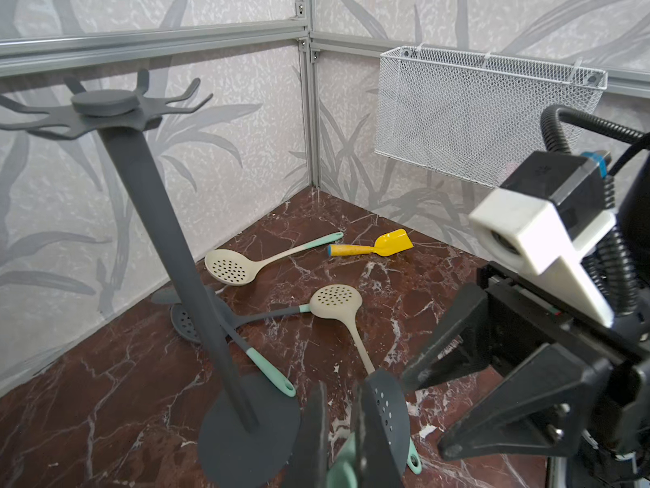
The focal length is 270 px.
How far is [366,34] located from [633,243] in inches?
25.19

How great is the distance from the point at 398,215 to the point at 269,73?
48.0 cm

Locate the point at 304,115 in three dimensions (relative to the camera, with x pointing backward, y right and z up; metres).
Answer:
(-0.794, -0.056, 0.346)

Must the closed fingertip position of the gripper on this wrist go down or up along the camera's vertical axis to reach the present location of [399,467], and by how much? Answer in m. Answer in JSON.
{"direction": "down", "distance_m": 0.017}

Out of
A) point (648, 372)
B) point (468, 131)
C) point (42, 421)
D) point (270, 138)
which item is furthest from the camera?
point (270, 138)

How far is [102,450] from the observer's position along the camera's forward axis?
1.306 feet

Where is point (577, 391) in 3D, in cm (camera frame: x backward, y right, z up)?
(-11.8, 11.9, -6.5)

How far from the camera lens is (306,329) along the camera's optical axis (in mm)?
518

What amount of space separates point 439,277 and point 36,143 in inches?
27.91

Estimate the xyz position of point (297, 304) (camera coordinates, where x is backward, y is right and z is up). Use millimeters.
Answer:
(-556, -52, -114)

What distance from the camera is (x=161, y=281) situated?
62.9cm

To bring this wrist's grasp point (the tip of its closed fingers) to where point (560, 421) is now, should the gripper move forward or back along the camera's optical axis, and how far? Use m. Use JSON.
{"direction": "forward", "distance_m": 0.040}

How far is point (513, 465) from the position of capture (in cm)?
35.2

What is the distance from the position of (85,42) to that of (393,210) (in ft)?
2.235

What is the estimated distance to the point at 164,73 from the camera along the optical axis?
0.501m

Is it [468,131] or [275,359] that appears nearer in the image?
[275,359]

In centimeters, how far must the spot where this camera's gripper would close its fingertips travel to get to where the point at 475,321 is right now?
12.4

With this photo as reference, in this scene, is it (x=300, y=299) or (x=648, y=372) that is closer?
(x=648, y=372)

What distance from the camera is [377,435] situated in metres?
0.069

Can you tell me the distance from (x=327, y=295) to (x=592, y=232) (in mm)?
446

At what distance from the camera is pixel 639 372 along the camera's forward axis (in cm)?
11.2

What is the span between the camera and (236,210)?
0.730 metres

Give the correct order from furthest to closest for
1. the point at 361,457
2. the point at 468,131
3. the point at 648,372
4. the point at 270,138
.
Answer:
the point at 270,138 > the point at 468,131 > the point at 648,372 > the point at 361,457

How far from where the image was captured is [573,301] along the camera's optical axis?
137mm

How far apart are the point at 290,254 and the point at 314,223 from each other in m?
0.121

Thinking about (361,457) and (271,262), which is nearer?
(361,457)

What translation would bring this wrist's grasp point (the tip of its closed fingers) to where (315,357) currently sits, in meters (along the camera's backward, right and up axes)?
(-0.382, -0.023, -0.134)
